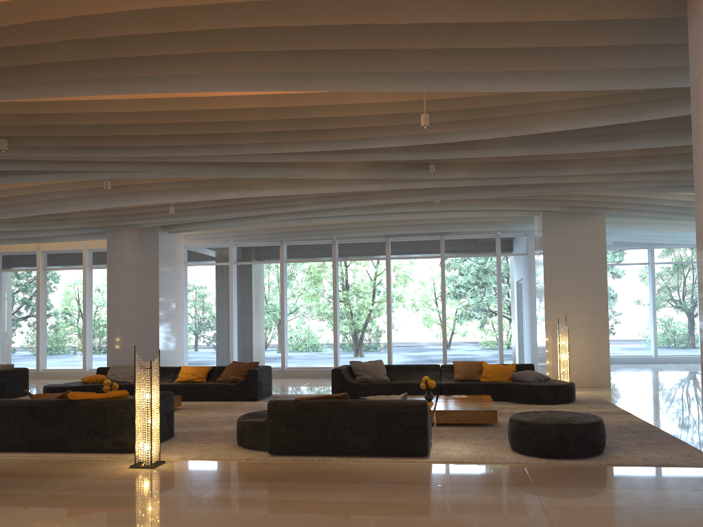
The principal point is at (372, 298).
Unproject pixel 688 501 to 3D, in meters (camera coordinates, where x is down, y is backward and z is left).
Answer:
(1.52, -4.56, -2.36)

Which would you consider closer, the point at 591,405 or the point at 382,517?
the point at 382,517

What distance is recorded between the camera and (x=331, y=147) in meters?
7.47

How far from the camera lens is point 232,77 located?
553cm

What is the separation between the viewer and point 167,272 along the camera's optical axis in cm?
1401

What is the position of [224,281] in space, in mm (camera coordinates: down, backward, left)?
(-450, -16166, 3923)

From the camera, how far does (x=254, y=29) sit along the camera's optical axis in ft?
16.7

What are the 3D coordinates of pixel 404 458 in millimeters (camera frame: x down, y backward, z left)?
(1602, -6117, -323)

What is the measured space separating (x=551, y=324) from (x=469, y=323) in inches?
122

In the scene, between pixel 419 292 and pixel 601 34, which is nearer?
pixel 601 34

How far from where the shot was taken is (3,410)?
675cm

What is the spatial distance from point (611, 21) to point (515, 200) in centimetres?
657

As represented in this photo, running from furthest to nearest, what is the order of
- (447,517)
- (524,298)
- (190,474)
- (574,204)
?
(524,298) → (574,204) → (190,474) → (447,517)

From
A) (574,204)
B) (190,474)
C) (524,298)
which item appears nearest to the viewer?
(190,474)

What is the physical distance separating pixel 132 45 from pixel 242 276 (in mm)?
11148

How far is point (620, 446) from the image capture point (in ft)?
21.3

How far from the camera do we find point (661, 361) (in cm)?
1803

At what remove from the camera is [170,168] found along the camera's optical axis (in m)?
8.37

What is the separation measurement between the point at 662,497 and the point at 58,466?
18.2 feet

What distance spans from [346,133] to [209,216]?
558 centimetres

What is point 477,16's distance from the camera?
15.8 feet

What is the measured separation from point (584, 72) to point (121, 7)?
4.03 meters

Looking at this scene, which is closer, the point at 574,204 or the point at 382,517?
the point at 382,517
